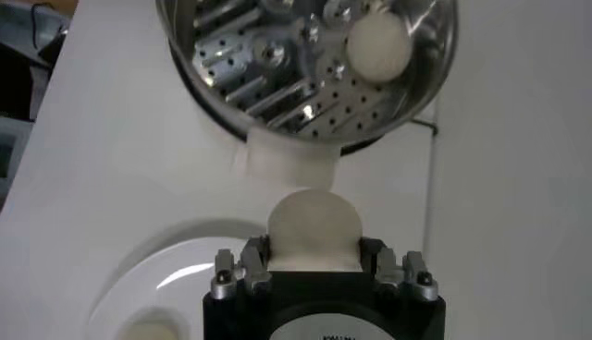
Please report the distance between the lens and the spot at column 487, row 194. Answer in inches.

21.0in

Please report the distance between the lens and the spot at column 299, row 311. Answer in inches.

5.3in

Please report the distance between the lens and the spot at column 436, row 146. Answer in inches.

20.8in

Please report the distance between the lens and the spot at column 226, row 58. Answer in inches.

12.8in

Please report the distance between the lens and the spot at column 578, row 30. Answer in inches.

25.6in

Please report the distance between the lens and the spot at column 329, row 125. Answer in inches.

13.5in

